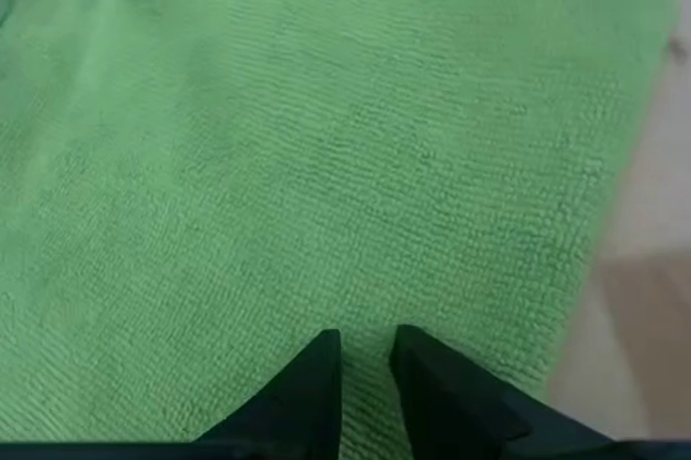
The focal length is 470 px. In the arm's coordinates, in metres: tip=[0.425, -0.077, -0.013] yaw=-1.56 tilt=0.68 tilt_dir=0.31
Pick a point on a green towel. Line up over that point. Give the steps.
Green towel: pixel (362, 277)
Where the gripper would land: (367, 349)
Gap right in the picture ≈ 0.000 m
Gap up in the picture ≈ 0.017 m
Picture right, in the arm's axes = (cos(yaw), sin(yaw)) = (cos(-1.56), sin(-1.56)) = (0.011, -1.000)
Picture up, in the arm's axes = (-sin(yaw), cos(yaw)) = (1.000, 0.011)
Move = gap right * picture right + gap up * picture up = 0.000 * (0.011, -1.000) + 0.017 * (1.000, 0.011) = (0.017, 0.000) m
Target = tip + move = (0.425, -0.077) + (0.017, 0.000) = (0.442, -0.077) m
Distance to move = sqrt(0.017^2 + 0.000^2) = 0.017 m
Lined up before the move (within 0.02 m)? 0.017 < 0.02, so yes
